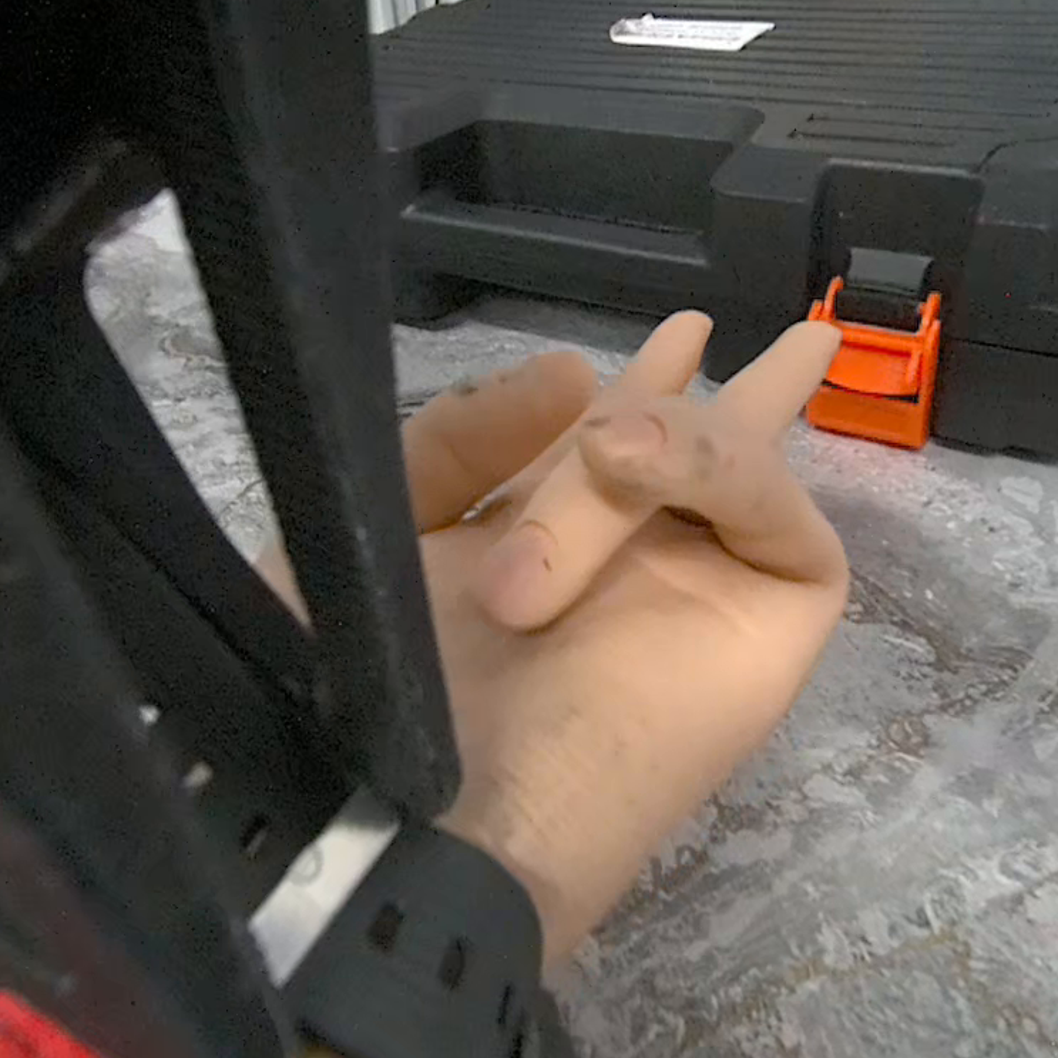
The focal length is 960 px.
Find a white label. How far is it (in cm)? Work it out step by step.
Position in the image: (648, 32)
Opposite edges: (611, 29), (756, 37)
Apparent size = sqrt((756 - 611)**2 + (37 - 29)**2) = 145 px
Real size ~ 6.5 cm
Distance from the camera = focal length * real size / apparent size = 960 * 6.5 / 145 = 43.0 cm
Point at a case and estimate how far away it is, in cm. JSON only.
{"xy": [648, 144], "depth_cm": 32.2}
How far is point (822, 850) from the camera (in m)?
0.197
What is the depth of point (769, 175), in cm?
28.4
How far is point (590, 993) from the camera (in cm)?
17.7
